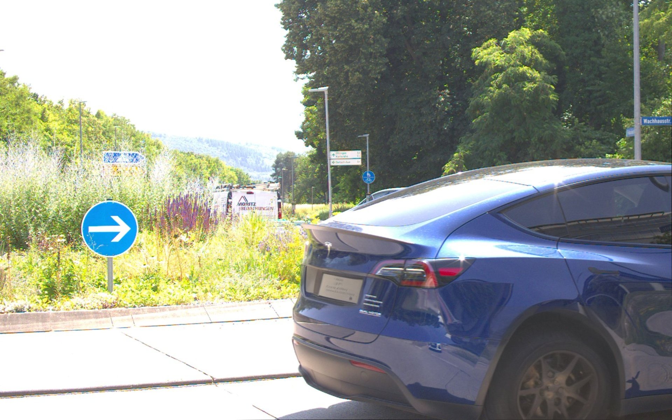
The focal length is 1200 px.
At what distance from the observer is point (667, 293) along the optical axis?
21.9 ft

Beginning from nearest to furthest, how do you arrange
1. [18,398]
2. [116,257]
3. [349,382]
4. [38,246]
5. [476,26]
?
[349,382], [18,398], [116,257], [38,246], [476,26]

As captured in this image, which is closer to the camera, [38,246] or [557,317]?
[557,317]

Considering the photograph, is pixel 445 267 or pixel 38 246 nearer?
pixel 445 267

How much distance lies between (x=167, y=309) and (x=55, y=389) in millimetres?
3579

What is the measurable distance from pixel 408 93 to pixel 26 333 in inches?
2076

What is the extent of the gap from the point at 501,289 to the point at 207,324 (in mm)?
6105

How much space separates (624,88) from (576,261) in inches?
1988

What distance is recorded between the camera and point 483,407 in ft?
20.4

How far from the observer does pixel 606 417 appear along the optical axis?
658 cm

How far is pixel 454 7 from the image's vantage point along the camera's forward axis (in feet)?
195

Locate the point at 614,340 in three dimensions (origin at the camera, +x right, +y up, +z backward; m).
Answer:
(1.54, -0.73, -6.57)

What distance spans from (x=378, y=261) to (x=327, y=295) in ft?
1.10

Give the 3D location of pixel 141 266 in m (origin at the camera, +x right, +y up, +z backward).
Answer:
(-2.31, -0.73, -14.44)

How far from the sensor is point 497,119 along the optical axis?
169 ft

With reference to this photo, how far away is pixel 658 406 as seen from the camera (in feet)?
21.9

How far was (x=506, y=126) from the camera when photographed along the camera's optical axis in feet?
170

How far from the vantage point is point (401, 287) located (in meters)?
6.12

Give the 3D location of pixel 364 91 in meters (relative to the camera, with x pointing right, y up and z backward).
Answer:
(1.47, 5.49, -57.95)

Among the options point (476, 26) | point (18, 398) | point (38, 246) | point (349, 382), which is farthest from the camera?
point (476, 26)

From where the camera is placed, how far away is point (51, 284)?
13.0 meters

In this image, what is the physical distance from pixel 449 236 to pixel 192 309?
5.94 meters

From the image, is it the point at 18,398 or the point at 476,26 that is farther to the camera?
the point at 476,26
